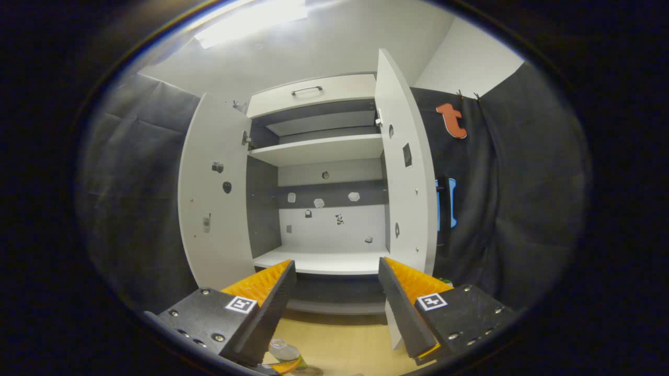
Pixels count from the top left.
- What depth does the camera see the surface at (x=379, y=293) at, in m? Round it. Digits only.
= 0.61
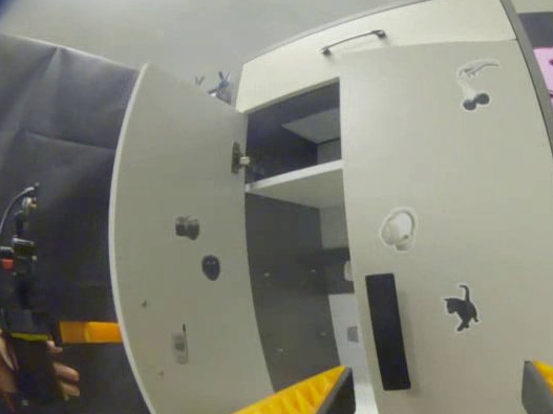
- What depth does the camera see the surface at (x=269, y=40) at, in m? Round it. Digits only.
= 1.77
